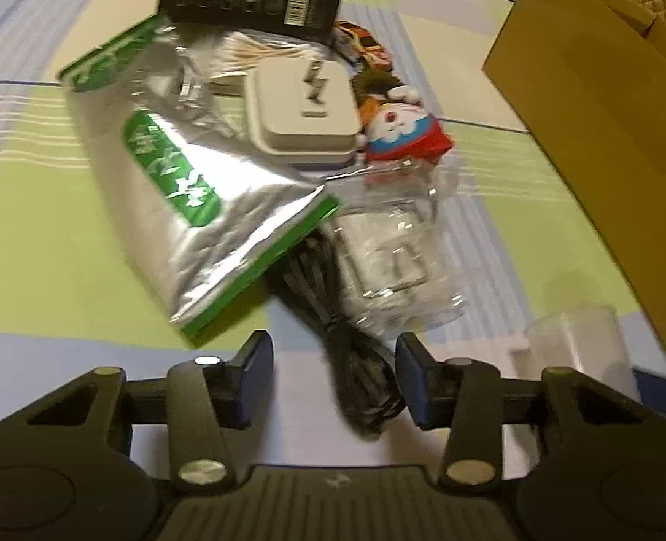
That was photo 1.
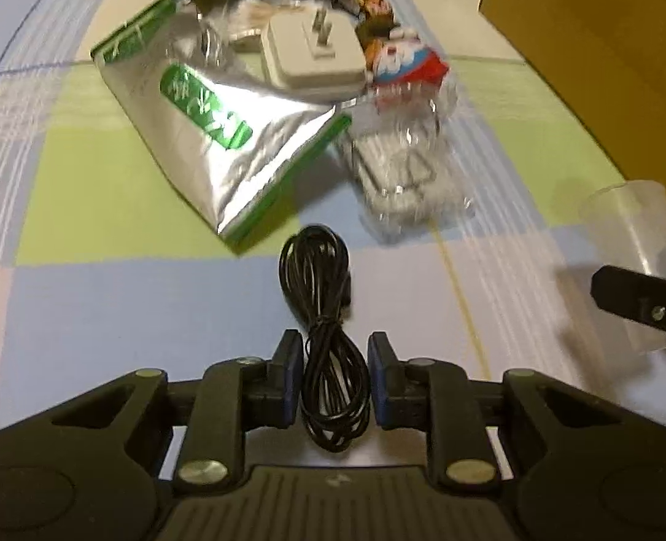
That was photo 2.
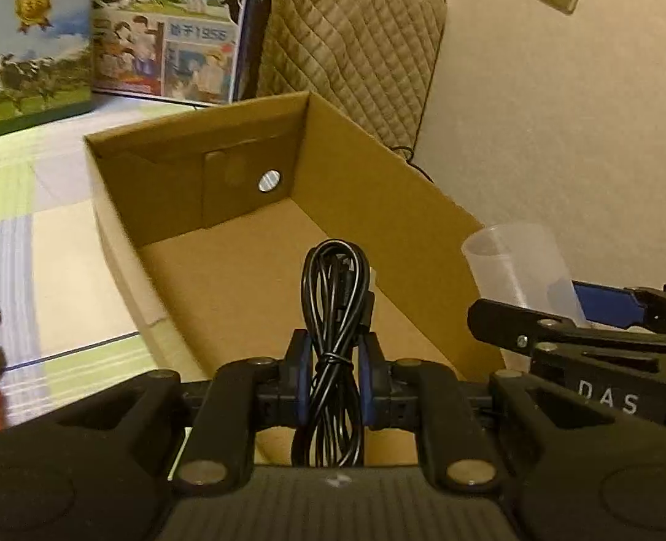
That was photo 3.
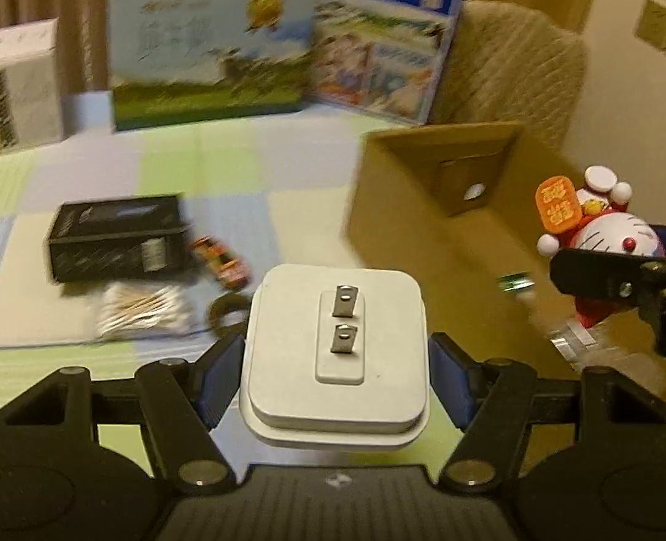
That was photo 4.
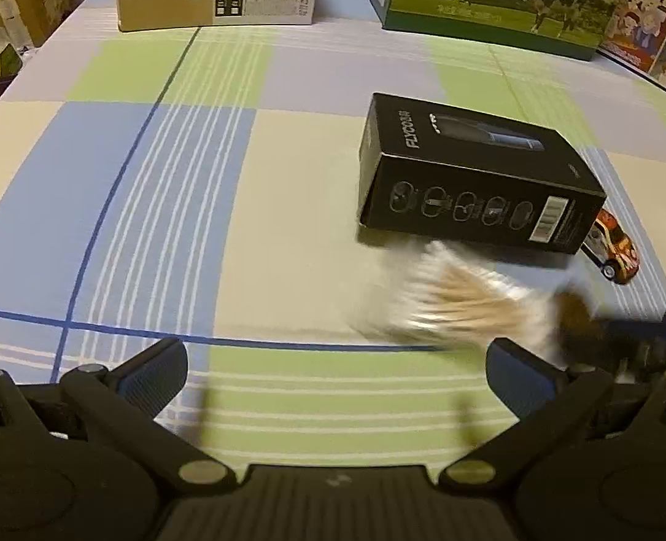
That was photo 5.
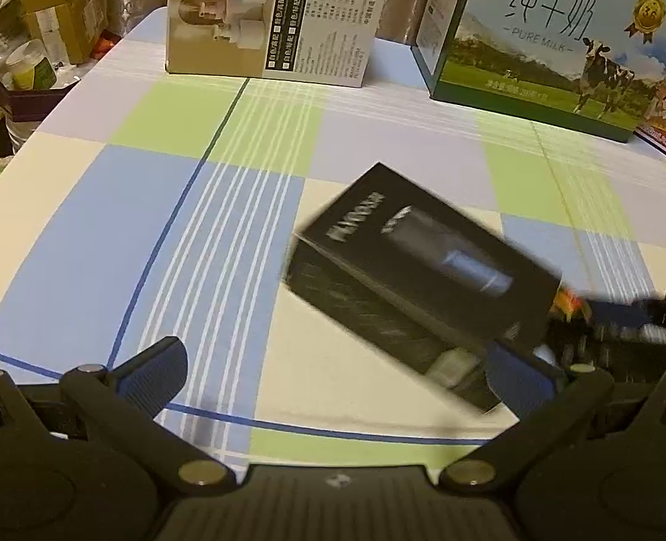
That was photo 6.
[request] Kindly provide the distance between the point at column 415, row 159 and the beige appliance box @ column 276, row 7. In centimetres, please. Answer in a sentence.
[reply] The 3D distance between the point at column 415, row 159 and the beige appliance box @ column 276, row 7 comes to 16.9cm.
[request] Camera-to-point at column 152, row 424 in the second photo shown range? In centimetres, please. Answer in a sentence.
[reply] The camera sees the point at column 152, row 424 in the second photo shown at a depth of 8.3cm.
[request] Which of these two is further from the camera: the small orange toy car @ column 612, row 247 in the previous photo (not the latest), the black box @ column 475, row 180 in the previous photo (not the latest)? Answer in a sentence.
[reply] Between the small orange toy car @ column 612, row 247 in the previous photo (not the latest) and the black box @ column 475, row 180 in the previous photo (not the latest), the one lying at greater depth is the small orange toy car.
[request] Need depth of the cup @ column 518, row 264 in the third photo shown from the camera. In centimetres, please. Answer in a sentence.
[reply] The image puts the cup @ column 518, row 264 in the third photo shown at a depth of 20.2cm.
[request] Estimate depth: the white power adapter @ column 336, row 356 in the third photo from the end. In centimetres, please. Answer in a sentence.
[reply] The distance between the camera and the white power adapter @ column 336, row 356 in the third photo from the end comes out to 13.4cm.
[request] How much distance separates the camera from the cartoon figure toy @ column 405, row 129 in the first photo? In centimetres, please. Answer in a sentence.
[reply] The cartoon figure toy @ column 405, row 129 in the first photo is at a depth of 23.5cm.
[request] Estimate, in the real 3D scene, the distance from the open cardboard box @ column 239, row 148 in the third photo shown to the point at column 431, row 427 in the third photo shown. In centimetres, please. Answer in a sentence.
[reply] Measured in 3D, the distance from the open cardboard box @ column 239, row 148 in the third photo shown to the point at column 431, row 427 in the third photo shown is 35.4cm.
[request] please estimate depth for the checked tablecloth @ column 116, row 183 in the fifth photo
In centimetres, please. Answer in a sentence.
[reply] Looking through the camera, the checked tablecloth @ column 116, row 183 in the fifth photo is about 24.4cm away.
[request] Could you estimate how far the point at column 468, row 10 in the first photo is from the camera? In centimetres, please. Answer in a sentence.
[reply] The point at column 468, row 10 in the first photo lies at roughly 48.0cm from the camera.
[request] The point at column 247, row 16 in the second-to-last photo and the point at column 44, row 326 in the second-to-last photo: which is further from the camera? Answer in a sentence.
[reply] Comparing the point at column 44, row 326 in the second-to-last photo and the point at column 247, row 16 in the second-to-last photo, the more distant object is the point at column 247, row 16 in the second-to-last photo.
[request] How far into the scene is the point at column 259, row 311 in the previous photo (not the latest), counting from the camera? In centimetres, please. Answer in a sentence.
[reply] The distance between the camera and the point at column 259, row 311 in the previous photo (not the latest) comes out to 21.2cm.
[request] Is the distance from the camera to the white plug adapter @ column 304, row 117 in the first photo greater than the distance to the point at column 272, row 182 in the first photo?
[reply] Yes.
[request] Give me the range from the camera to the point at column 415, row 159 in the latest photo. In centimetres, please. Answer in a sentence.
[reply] The camera is separated from the point at column 415, row 159 in the latest photo by 34.6cm.
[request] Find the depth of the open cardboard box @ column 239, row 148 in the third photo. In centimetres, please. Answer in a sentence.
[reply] In camera coordinates, the open cardboard box @ column 239, row 148 in the third photo has a depth of 39.0cm.
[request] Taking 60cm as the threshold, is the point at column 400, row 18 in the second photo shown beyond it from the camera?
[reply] No.
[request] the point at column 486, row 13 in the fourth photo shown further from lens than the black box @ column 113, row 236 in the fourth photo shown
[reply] Yes.
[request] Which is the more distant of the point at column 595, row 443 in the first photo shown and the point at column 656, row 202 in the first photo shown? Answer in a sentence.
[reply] Seen from the camera, of the point at column 595, row 443 in the first photo shown and the point at column 656, row 202 in the first photo shown the further one is the point at column 656, row 202 in the first photo shown.
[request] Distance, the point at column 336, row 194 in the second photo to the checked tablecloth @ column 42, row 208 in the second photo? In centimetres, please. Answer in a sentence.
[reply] The vector from the point at column 336, row 194 in the second photo to the checked tablecloth @ column 42, row 208 in the second photo has a length of 16.1cm.
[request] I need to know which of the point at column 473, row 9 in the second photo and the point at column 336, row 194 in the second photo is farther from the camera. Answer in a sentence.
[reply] Of the point at column 473, row 9 in the second photo and the point at column 336, row 194 in the second photo, the one farther from the camera is the point at column 473, row 9 in the second photo.
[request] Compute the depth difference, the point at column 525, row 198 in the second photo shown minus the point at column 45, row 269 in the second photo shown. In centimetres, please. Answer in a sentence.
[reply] The distance from the camera to the point at column 525, row 198 in the second photo shown exceeds that to the point at column 45, row 269 in the second photo shown by 7.2cm.
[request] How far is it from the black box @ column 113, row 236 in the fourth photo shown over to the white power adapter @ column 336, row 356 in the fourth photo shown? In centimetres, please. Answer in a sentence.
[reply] A string stretched from the black box @ column 113, row 236 in the fourth photo shown to the white power adapter @ column 336, row 356 in the fourth photo shown would measure 28.8cm.
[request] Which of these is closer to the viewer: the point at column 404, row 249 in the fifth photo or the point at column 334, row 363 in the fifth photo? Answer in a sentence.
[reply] Of the point at column 334, row 363 in the fifth photo and the point at column 404, row 249 in the fifth photo, the one nearer the lens is the point at column 334, row 363 in the fifth photo.
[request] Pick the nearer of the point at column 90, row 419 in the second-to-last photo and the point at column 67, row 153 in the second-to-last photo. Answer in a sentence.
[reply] Measured from the camera, the closer of the point at column 90, row 419 in the second-to-last photo and the point at column 67, row 153 in the second-to-last photo is the point at column 90, row 419 in the second-to-last photo.
